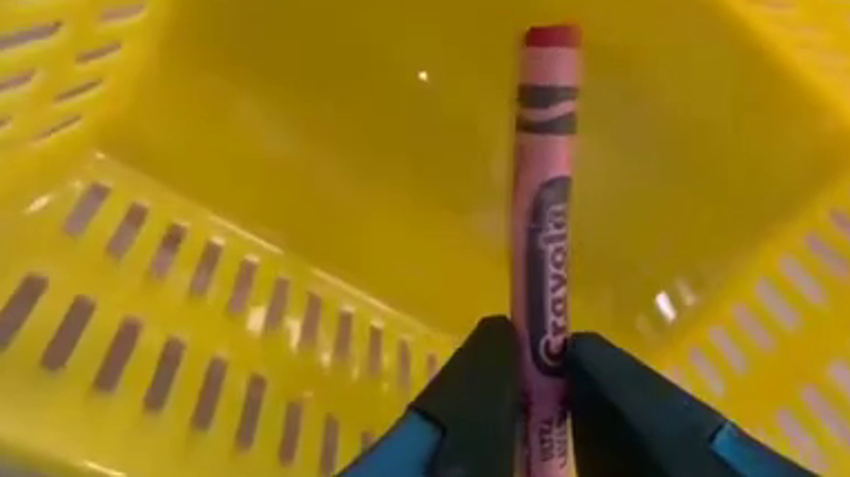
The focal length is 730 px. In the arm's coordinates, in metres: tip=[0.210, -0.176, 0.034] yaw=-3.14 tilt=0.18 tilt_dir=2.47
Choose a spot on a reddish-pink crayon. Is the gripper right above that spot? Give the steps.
Reddish-pink crayon: at (543, 277)
Going straight down, the gripper lands at: (513, 227)
Offset right in the image ≈ -0.005 m (measured parallel to the ground, though from here the point appears right of the landing spot)
Offset up in the image ≈ 0.016 m (measured parallel to the ground, though from here the point appears below the landing spot)
Image right, in the arm's axes = (cos(yaw), sin(yaw)) = (cos(-3.14), sin(-3.14)) = (-1.000, -0.002)
Image up, in the arm's axes = (-sin(yaw), cos(yaw)) = (0.002, -1.000)
Move = offset right × image right + offset up × image up = -0.005 × (-1.000, -0.002) + 0.016 × (0.002, -1.000) = (0.005, -0.016) m
Target = tip + move = (0.210, -0.176) + (0.005, -0.016) = (0.215, -0.192) m
Distance to move = √(0.005² + (-0.016)²) = 0.017 m
Lined up (within 0.02 m)? 0.017 < 0.02, so yes
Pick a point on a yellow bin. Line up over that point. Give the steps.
Yellow bin: at (210, 166)
Going straight down, the gripper lands at: (513, 227)
Offset right in the image ≈ -0.056 m
Offset up in the image ≈ 0.017 m
Image right, in the arm's axes = (cos(yaw), sin(yaw)) = (cos(-3.14), sin(-3.14)) = (-1.000, -0.002)
Image up, in the arm's axes = (-sin(yaw), cos(yaw)) = (0.002, -1.000)
Move = offset right × image right + offset up × image up = -0.056 × (-1.000, -0.002) + 0.017 × (0.002, -1.000) = (0.056, -0.017) m
Target = tip + move = (0.210, -0.176) + (0.056, -0.017) = (0.266, -0.193) m
Distance to move = √(0.056² + (-0.017)²) = 0.059 m
Lined up before the move (within 0.02 m)? 0.059 ≥ 0.02, so no
